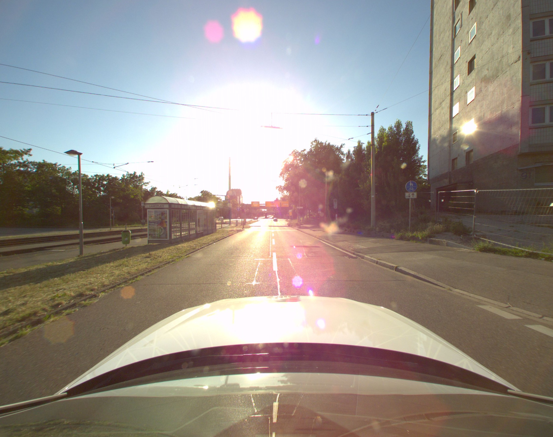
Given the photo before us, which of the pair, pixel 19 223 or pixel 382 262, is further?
pixel 19 223

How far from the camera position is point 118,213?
54121 millimetres

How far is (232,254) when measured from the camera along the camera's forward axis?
28.4 feet

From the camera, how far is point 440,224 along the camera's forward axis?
11.1m

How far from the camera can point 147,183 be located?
60.9m

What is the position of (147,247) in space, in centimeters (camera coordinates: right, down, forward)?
(-713, 158, 1109)

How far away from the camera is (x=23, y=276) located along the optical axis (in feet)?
18.7

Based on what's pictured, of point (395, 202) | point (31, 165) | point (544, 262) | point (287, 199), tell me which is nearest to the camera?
point (544, 262)

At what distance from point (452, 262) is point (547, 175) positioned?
1457cm

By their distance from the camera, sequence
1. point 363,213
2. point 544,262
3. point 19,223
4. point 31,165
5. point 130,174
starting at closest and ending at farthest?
point 544,262 → point 363,213 → point 19,223 → point 31,165 → point 130,174

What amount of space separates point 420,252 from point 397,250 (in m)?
0.86

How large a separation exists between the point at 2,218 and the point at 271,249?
53023 millimetres

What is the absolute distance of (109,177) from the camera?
1995 inches

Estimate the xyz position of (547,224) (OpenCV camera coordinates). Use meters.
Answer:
(12.42, 0.34, 9.62)

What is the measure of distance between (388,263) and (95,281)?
7.93 metres

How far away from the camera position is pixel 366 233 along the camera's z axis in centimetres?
1577

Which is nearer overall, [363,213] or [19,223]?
[363,213]

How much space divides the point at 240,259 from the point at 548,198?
19.2 meters

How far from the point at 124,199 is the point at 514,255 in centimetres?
6616

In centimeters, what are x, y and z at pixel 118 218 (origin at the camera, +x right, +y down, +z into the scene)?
(-4233, 33, 5405)

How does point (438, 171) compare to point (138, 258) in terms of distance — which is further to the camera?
point (438, 171)

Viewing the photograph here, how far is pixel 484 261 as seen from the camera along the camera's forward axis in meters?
5.82

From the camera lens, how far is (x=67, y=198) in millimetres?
40345
